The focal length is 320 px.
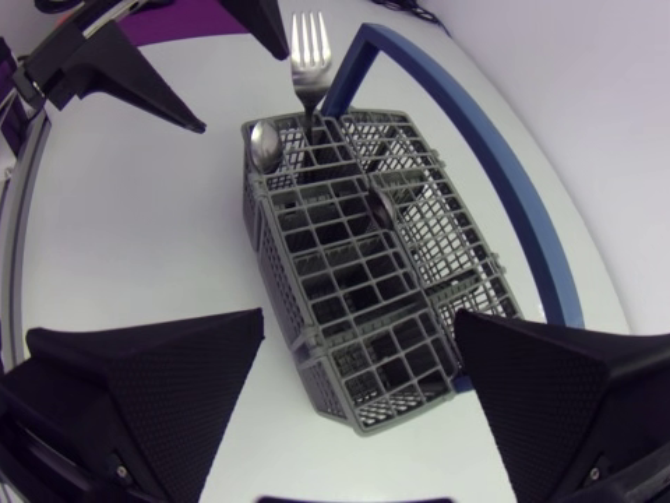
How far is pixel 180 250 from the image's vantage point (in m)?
0.280

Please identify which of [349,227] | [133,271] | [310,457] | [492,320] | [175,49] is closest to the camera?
[492,320]

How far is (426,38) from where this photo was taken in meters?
0.630

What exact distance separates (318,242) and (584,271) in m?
0.500

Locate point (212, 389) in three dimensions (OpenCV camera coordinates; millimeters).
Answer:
(-31, 35, 70)

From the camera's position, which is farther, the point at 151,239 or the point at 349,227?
the point at 151,239

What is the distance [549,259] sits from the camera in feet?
0.327

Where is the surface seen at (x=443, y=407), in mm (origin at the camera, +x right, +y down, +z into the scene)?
(105, 158, 278)

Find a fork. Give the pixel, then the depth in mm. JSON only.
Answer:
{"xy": [306, 50], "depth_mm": 162}

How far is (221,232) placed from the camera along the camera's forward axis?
0.299 meters

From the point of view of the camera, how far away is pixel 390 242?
0.199 metres

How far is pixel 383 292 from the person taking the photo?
18.9 cm

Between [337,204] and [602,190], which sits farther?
[602,190]

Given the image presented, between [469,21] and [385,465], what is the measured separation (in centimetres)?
93.9

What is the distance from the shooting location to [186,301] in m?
0.263

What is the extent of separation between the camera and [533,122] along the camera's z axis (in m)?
0.559

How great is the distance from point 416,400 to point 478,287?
0.091 m

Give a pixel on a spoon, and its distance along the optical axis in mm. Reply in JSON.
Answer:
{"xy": [261, 140], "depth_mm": 185}

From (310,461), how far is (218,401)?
212 mm
